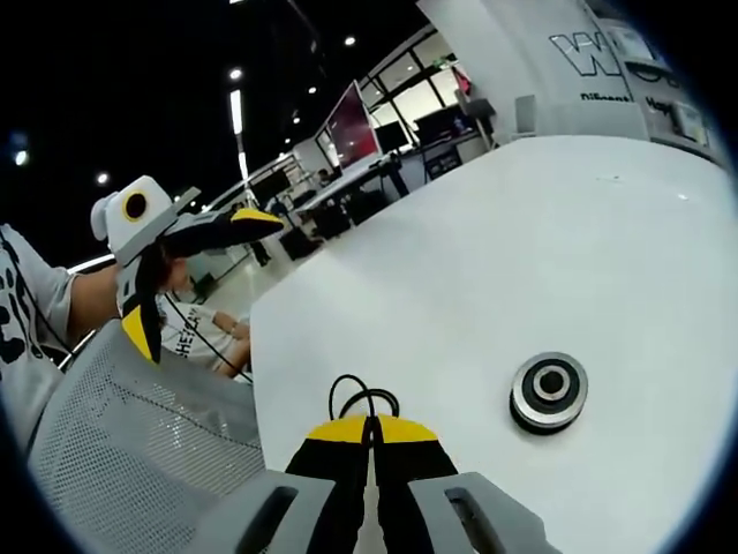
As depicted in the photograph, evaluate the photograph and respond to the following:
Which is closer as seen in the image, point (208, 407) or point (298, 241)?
point (208, 407)

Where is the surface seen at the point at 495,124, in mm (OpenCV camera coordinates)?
(1216, -1672, 1738)

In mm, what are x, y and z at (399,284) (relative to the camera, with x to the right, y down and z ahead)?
(31, -11, 267)

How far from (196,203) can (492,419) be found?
5.734m

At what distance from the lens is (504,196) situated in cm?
33.2

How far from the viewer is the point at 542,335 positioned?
0.131 metres

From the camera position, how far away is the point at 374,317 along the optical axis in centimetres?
24.0

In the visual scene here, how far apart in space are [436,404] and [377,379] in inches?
2.08

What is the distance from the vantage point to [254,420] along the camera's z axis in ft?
0.700

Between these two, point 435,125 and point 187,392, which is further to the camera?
point 435,125

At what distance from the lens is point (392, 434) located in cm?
8.4

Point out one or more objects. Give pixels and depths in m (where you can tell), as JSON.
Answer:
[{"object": "rings", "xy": [363, 402]}, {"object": "wheel", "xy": [551, 390], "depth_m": 0.086}]

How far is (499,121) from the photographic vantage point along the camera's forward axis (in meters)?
1.676

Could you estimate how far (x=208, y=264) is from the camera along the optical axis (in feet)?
13.127

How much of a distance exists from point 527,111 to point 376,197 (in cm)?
167.2

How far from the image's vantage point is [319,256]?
517 millimetres

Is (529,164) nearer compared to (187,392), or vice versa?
(187,392)

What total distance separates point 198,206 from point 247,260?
1764mm
